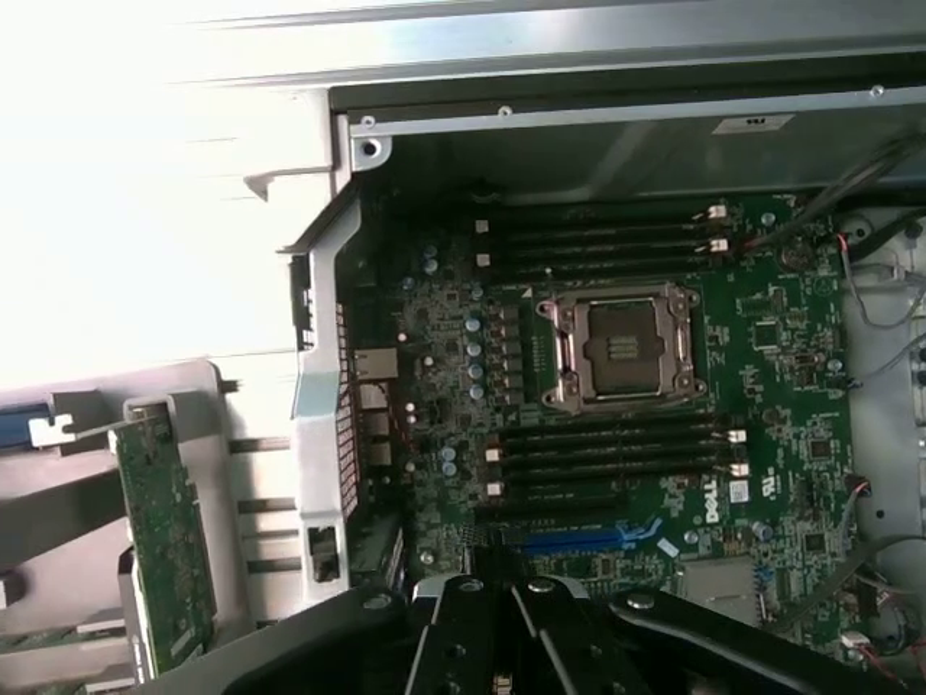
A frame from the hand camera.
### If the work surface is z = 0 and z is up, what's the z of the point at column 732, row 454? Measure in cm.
2.0

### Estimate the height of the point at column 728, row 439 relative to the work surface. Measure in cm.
2.2

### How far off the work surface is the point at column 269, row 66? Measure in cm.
0.0

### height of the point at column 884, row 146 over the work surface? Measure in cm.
8.3

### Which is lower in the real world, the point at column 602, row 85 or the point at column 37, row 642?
point at column 37, row 642

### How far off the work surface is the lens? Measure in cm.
36.5

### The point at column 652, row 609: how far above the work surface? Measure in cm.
26.9

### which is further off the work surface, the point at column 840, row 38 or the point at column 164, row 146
point at column 840, row 38

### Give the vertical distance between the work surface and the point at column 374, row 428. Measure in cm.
3.0

